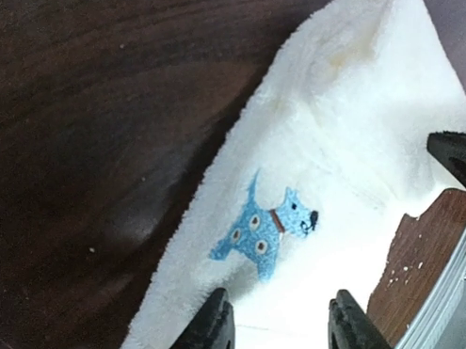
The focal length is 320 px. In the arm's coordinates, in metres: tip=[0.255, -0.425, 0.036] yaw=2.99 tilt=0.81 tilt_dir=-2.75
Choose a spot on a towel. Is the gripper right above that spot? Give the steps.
Towel: pixel (313, 180)
Where the gripper would land: (249, 285)
Gap right in the picture ≈ 0.030 m
Gap up in the picture ≈ 0.037 m
Picture right, in the arm's axes = (cos(yaw), sin(yaw)) = (cos(2.99), sin(2.99)) = (-0.989, 0.151)
Picture up, in the arm's axes = (-sin(yaw), cos(yaw)) = (-0.151, -0.989)
Move = gap right × picture right + gap up × picture up = 0.030 × (-0.989, 0.151) + 0.037 × (-0.151, -0.989) = (-0.035, -0.032) m
Target = tip + move = (0.255, -0.425) + (-0.035, -0.032) = (0.220, -0.457) m
Length of the move = √((-0.035)² + (-0.032)²) = 0.047 m
Lined up (within 0.02 m)? 0.047 ≥ 0.02, so no
